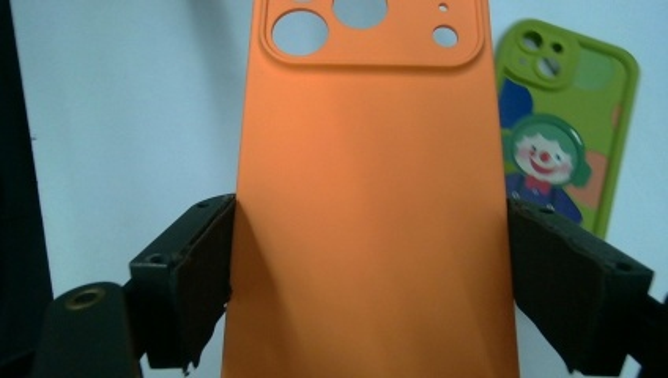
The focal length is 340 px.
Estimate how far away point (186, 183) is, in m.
0.177
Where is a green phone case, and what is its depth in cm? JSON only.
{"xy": [566, 74], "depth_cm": 18.4}
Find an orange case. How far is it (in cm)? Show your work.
Pixel: (372, 295)
Edge pixels: (238, 189), (503, 189)
Size in pixels = 503 - 238 = 265 px
Actual size ≈ 6.5 cm
Depth = focal length * actual size / size in pixels = 340 * 6.5 / 265 = 8.3 cm
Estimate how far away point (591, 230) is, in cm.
16.5
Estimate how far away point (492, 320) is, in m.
0.077
